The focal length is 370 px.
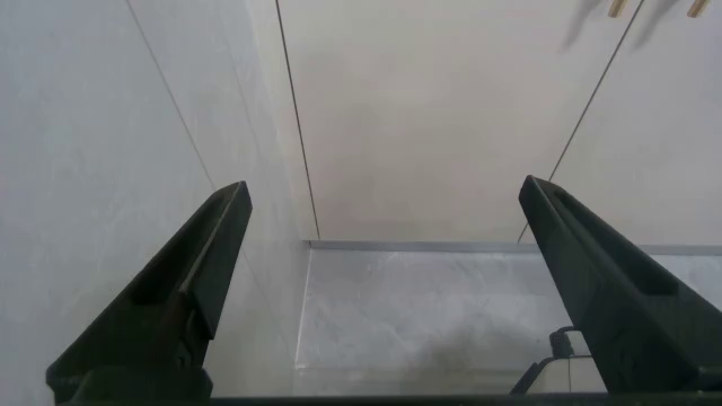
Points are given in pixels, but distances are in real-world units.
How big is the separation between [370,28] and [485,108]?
7.55 inches

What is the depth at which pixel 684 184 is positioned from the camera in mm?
605

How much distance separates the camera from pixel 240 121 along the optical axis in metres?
0.388

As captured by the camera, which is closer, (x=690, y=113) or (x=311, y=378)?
(x=690, y=113)

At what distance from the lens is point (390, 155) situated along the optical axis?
22.20 inches

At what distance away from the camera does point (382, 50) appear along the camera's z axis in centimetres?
43.8

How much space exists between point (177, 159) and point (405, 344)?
1.880ft

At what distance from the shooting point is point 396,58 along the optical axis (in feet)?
1.461

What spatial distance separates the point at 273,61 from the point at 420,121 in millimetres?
211

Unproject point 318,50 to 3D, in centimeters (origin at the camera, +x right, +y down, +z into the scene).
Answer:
(-4.8, -18.9, 44.0)

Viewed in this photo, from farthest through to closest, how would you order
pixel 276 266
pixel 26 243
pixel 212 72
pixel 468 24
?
pixel 276 266, pixel 468 24, pixel 212 72, pixel 26 243

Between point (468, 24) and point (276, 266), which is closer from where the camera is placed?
point (468, 24)

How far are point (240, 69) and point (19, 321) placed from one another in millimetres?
298

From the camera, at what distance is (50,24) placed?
161mm

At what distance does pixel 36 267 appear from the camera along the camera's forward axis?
0.513ft

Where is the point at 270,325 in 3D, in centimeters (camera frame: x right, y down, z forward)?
(-12.5, 16.7, 51.6)

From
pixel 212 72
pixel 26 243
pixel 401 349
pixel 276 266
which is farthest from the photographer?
pixel 401 349

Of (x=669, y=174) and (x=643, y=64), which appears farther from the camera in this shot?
(x=669, y=174)

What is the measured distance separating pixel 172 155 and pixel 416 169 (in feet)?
1.311

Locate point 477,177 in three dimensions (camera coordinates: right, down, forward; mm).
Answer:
(196, -48, 599)

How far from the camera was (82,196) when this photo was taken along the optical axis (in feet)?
0.593

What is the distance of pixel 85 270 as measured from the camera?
7.18 inches
